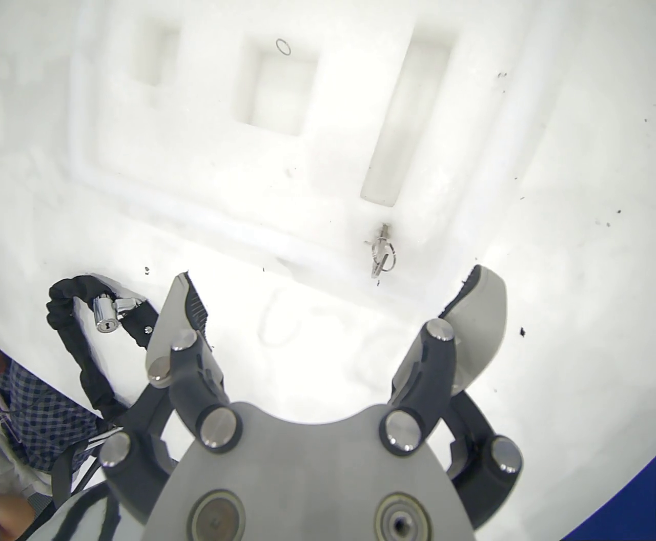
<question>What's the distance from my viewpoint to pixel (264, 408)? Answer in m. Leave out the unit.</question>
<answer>0.273</answer>
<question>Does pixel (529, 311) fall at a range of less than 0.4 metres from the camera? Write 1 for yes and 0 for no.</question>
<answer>1</answer>
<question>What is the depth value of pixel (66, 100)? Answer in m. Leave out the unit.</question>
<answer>0.217</answer>
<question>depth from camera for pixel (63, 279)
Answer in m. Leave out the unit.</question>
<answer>0.269</answer>
